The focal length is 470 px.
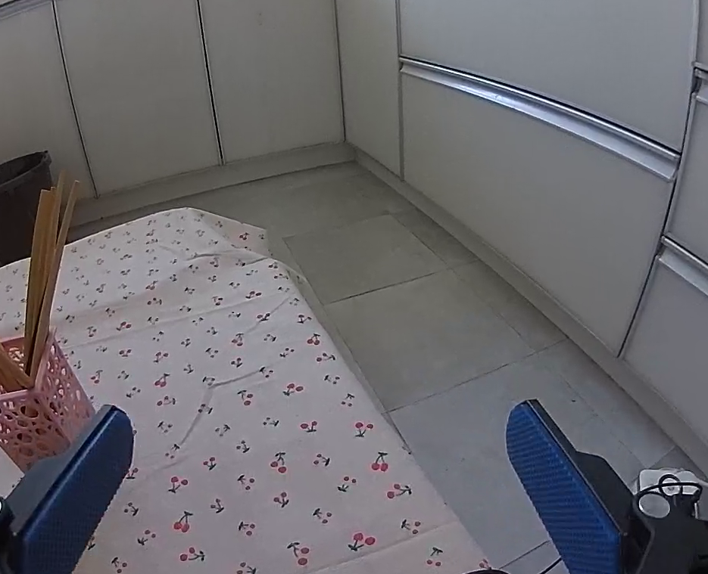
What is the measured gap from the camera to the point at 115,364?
42.1 centimetres

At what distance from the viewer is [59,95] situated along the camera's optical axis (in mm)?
1030

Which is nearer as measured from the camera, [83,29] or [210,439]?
[210,439]

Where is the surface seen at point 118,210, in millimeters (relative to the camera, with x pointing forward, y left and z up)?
(1294, 721, 236)

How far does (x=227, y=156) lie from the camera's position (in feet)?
4.444

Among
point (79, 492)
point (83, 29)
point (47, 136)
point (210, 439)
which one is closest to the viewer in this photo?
point (79, 492)

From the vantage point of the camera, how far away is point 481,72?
75.7 cm

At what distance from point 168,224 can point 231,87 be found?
0.767 metres

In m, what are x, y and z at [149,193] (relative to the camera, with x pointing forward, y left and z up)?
(1.311, 0.622, 0.285)

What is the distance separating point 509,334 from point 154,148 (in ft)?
3.558

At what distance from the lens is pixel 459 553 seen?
0.874 ft

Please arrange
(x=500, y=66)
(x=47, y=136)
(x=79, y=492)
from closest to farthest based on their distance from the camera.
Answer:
1. (x=79, y=492)
2. (x=500, y=66)
3. (x=47, y=136)

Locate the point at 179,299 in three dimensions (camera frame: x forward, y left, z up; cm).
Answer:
(50.7, 19.8, -1.5)

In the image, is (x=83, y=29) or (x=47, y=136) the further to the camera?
(x=47, y=136)

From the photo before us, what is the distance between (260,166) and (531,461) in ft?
4.669

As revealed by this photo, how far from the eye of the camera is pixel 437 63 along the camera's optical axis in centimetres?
87.4

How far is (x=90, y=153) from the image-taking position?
3.808 feet

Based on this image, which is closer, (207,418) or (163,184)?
(207,418)

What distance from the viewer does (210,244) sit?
0.593m

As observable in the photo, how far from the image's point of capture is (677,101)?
420 mm

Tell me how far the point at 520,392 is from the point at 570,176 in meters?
0.349

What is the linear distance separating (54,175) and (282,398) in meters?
1.189

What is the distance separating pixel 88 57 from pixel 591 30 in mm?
1198
